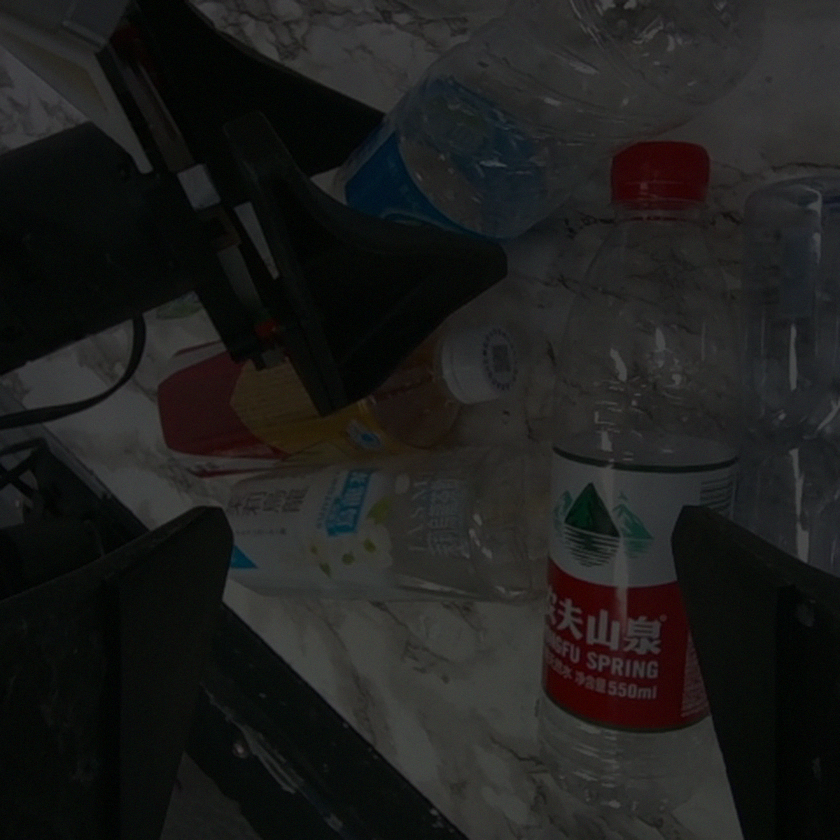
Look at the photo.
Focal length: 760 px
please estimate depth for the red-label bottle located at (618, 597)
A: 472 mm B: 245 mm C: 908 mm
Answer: B: 245 mm
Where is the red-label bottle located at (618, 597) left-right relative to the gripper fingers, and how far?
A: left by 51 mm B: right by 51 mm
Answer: B: right by 51 mm
